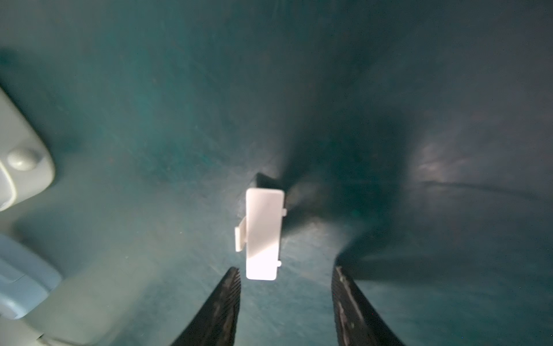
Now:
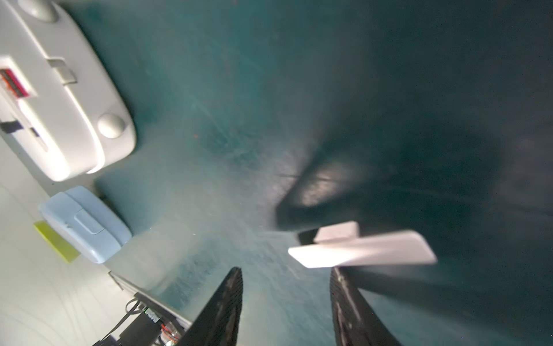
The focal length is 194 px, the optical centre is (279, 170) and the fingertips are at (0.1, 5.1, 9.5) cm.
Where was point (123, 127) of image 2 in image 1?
[37, 159]
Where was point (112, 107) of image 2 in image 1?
[25, 141]
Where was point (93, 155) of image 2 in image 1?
[2, 190]
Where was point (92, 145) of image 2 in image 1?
[1, 180]
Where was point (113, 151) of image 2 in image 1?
[27, 183]
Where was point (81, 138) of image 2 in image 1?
out of view
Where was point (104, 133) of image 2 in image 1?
[14, 166]
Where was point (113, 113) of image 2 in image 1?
[25, 147]
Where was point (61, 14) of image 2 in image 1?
out of view
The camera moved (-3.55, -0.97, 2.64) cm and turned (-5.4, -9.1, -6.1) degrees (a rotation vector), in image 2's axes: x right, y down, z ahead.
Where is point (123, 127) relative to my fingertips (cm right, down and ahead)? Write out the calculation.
In image 1: (37, 159)
Lens distortion: small
With the camera's turn undone = (37, 159) rotated by (5.4, 9.1, 6.1) degrees = (103, 123)
Disparity in x = 103 - 123 = -20 px
Pixels from centre = 103 - 279 = -176 px
Depth = (focal length × move right - pixels from centre × move ahead) / disparity = (194 × (-3.55) - (-176) × 2.64) / (-20) = (-688.7 - (-464.64)) / (-20) = -224.06 / (-20) = 11.2 cm
Right of the camera ≈ -9.1 cm
Down from the camera ≈ -2.3 cm
Offset = (right, down, depth) - fingertips = (-9.1, -2.3, 11.2) - (0.1, 5.1, 9.5) = (-9.2, -7.4, 1.7) cm
Between the fingers? no
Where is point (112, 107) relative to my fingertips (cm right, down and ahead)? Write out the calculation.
In image 1: (25, 141)
Lens distortion: small
With the camera's turn undone = (25, 141) rotated by (5.4, 9.1, 6.1) degrees = (95, 107)
Disparity in x = 95 - 112 = -17 px
Pixels from centre = 95 - 279 = -184 px
Depth = (focal length × move right - pixels from centre × move ahead) / disparity = (194 × (-3.55) - (-184) × 2.64) / (-17) = (-688.7 - (-485.76)) / (-17) = -202.94 / (-17) = 11.9 cm
Right of the camera ≈ -10.3 cm
Down from the camera ≈ -3.6 cm
Offset = (right, down, depth) - fingertips = (-10.3, -3.6, 11.9) - (0.1, 5.1, 9.5) = (-10.4, -8.7, 2.4) cm
Between the fingers? no
